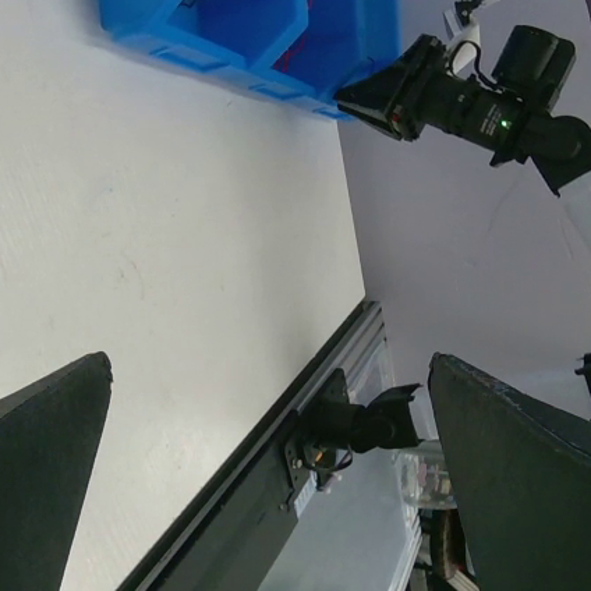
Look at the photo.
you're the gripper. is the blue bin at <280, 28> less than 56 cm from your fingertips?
yes

